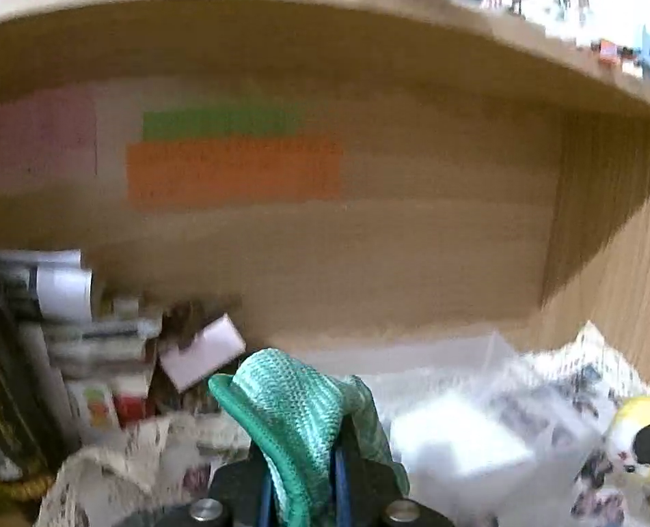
The spot at pixel (264, 519) is how far from the camera? Report lengths in millimetres. Roughly is fine. Tell me briefly. Roughly 68 mm from the viewpoint.
Camera-to-green knitted sock at (299, 430) range? Report lengths in millimetres. Roughly is fine. Tell me briefly. Somewhere near 95 mm.
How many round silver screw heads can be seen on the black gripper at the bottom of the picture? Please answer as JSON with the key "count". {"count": 2}
Tell me the distance from the viewpoint to the spot at pixel (432, 186). Report lengths in millimetres. Roughly is fine. Tell me briefly. Its depth is about 456 mm.
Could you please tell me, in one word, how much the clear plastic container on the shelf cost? Unknown
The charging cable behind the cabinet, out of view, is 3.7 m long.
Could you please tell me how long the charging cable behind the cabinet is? The charging cable is 3.7 m long.
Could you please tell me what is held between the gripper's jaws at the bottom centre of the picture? It is a green, knitted-looking piece of fabric.
